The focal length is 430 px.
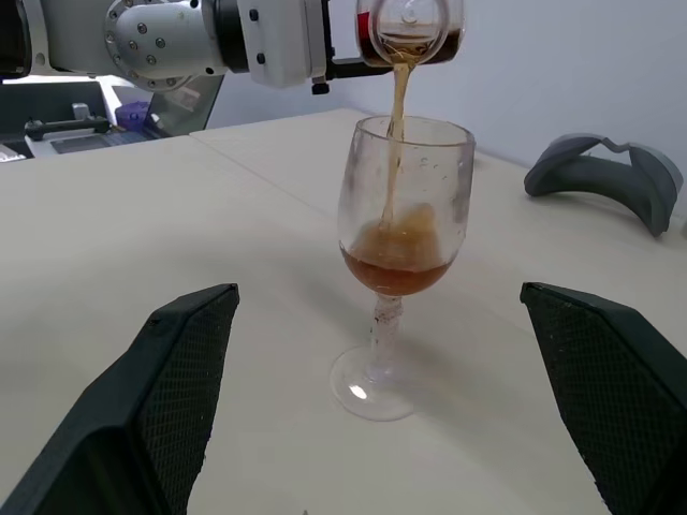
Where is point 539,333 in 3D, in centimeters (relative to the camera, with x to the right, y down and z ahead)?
(4.6, 1.7, 9.7)

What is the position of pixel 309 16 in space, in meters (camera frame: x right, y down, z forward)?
(-0.016, -0.126, 0.215)

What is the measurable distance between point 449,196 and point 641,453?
0.14 m

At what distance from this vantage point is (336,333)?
1.067 ft

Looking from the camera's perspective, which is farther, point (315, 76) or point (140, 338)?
point (315, 76)

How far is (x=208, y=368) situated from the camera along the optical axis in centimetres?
8.3

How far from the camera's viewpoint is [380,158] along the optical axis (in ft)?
0.61

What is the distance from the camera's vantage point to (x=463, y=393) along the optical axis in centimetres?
28.5

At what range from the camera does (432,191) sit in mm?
189

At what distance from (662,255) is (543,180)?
0.16 meters

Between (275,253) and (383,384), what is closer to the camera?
(383,384)

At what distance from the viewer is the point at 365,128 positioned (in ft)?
0.68

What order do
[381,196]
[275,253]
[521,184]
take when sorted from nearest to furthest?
[381,196]
[275,253]
[521,184]

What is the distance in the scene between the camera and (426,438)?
255 mm

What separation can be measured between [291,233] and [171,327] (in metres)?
0.38

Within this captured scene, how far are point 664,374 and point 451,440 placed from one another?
21.5 cm

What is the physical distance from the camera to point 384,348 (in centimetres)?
26.7

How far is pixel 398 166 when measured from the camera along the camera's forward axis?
185 mm

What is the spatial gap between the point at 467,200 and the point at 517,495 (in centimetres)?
16.2

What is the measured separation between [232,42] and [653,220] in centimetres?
49.5

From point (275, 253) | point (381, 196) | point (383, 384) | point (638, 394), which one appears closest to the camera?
point (638, 394)

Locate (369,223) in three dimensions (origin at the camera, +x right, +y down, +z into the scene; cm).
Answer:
(1.4, -1.7, 20.1)

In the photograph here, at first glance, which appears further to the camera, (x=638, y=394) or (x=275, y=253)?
(x=275, y=253)
